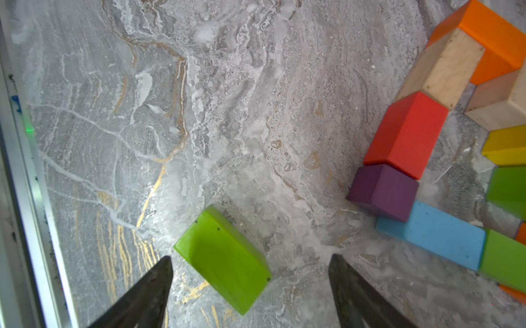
The side-to-side move that centers the gripper on the blue cube is 125 millimetres to the right.
The distance from the fingertips to the green block seen at (220, 253) is 30 millimetres.
